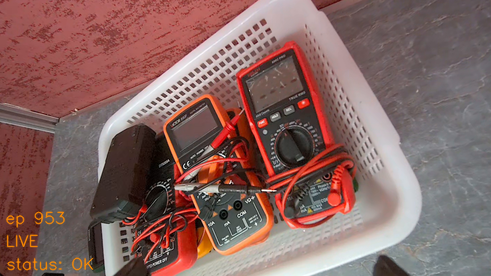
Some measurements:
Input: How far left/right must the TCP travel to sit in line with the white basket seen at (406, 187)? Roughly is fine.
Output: 11 centimeters to the right
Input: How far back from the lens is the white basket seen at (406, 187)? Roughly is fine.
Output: 17 centimeters
